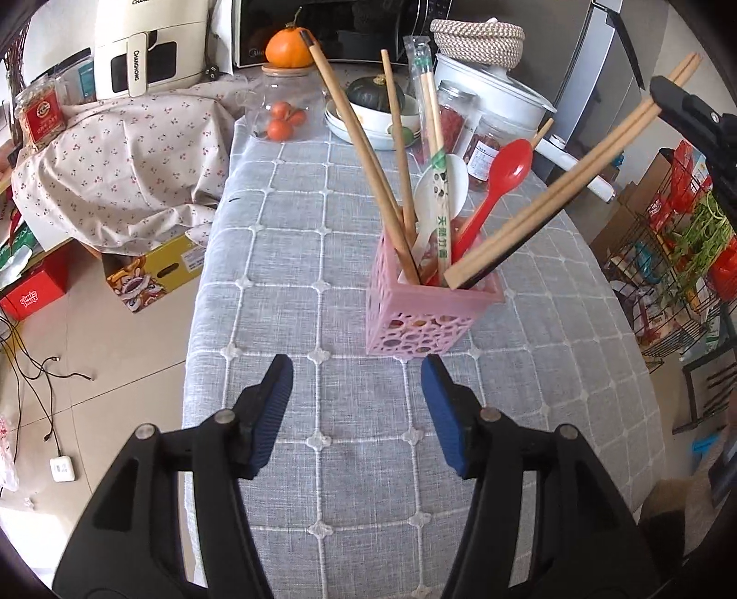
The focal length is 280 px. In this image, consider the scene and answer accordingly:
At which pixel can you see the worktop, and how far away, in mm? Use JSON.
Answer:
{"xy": [300, 258], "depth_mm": 278}

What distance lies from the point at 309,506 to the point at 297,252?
0.230m

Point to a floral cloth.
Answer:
[120, 161]

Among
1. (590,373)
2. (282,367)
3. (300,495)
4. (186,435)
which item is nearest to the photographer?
(186,435)

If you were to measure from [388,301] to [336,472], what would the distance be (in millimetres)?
129

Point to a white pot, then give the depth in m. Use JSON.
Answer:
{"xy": [488, 88], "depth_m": 0.319}

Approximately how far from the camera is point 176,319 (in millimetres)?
539

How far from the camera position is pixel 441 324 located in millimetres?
191

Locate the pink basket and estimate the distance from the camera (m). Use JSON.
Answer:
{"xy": [429, 309], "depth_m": 0.174}

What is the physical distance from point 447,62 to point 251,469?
54.0 cm

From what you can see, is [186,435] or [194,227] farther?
[194,227]

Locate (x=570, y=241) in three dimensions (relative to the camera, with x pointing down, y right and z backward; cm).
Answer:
(-8.5, 37.6, -38.8)

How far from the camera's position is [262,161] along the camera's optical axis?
0.366m

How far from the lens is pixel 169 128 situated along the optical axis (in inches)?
13.62

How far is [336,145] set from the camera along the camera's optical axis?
41.7 centimetres

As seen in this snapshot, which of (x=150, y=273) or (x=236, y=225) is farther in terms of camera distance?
(x=150, y=273)

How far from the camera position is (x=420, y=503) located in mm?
163

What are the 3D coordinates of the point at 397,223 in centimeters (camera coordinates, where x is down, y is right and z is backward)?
(-3.9, 2.4, -16.1)

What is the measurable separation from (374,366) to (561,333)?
23.8cm

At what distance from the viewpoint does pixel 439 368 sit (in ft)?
0.346

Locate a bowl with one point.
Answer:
[369,125]

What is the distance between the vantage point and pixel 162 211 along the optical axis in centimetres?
45.3

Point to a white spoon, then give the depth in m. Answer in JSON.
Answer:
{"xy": [458, 184], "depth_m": 0.173}
